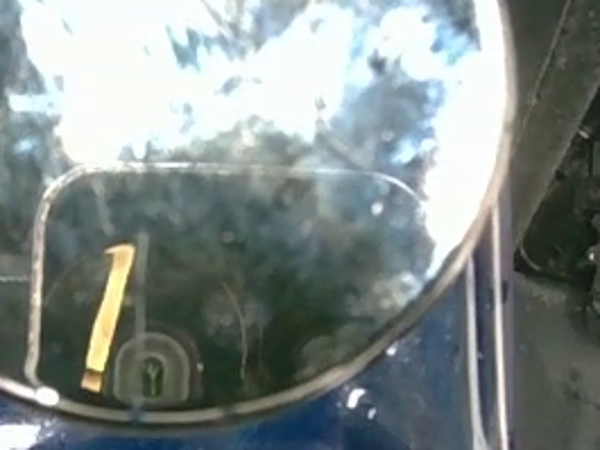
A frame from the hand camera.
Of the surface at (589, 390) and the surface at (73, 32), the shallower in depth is the surface at (73, 32).
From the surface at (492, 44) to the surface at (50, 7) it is three centimetres.
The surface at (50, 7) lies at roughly seven centimetres from the camera.
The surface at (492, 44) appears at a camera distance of eight centimetres.
